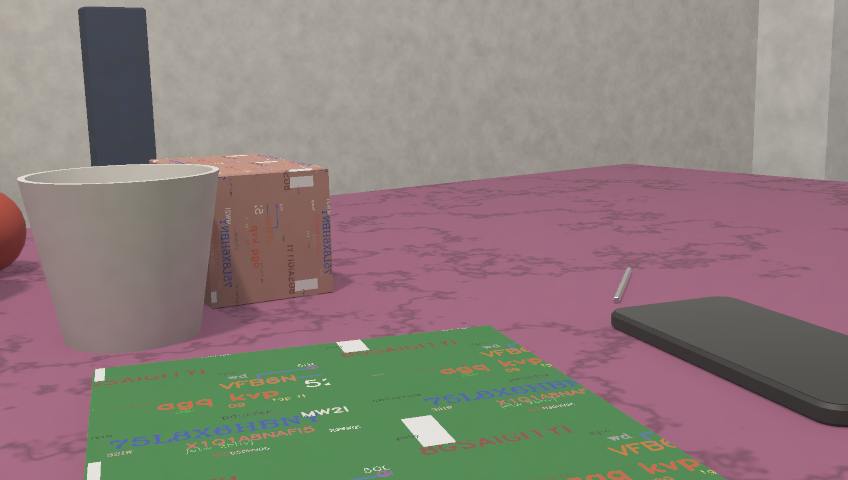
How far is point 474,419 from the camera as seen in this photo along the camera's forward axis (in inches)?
11.99

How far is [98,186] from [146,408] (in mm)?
118

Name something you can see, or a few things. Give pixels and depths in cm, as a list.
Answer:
- box (266, 230): 50.6 cm

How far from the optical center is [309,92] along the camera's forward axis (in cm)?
330.1

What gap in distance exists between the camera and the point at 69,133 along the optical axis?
2.940 m

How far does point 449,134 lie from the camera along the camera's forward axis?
11.801 feet

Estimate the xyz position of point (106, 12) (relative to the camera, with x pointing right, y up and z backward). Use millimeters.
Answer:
(-654, 469, -1890)

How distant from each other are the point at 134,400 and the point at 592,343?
203 millimetres

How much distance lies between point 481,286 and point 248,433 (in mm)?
261

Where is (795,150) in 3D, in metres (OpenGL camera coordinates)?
(0.606, 0.146, -1.497)

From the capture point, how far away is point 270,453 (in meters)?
0.281

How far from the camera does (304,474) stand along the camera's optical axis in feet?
0.870

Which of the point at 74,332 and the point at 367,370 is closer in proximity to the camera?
the point at 367,370

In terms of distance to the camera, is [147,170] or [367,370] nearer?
[367,370]

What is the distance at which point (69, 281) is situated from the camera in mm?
414

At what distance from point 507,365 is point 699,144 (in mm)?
4087

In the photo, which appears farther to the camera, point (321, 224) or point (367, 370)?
point (321, 224)

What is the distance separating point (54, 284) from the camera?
42.1cm
